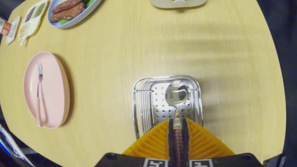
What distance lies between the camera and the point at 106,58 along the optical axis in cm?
29.2

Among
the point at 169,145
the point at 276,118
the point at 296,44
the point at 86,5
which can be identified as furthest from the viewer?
the point at 296,44

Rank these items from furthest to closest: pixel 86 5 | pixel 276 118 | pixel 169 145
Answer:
pixel 86 5 → pixel 276 118 → pixel 169 145

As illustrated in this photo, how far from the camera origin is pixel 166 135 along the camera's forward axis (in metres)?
0.12

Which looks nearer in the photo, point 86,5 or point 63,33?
point 86,5

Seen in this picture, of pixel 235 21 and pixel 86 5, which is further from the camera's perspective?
pixel 86 5

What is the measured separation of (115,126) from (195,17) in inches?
11.88

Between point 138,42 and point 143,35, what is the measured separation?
0.064 feet

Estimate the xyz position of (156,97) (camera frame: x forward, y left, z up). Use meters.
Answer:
(0.260, -0.014, -0.030)

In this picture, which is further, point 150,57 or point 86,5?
point 86,5

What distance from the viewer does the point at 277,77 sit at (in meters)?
0.20

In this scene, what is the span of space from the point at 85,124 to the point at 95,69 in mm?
147

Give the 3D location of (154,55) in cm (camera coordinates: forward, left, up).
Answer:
(26.9, -1.1, 6.1)

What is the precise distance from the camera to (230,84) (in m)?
0.23

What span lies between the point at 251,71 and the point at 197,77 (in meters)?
0.11

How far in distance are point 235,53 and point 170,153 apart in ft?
0.78

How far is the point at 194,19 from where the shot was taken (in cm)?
25.3

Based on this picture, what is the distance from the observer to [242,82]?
227mm

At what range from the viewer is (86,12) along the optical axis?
0.941 ft

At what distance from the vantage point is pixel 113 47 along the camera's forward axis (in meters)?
0.29

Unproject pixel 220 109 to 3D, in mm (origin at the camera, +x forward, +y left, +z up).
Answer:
(236, -124, -59)

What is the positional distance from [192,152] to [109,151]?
25.8 cm

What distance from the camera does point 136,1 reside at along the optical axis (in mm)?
285
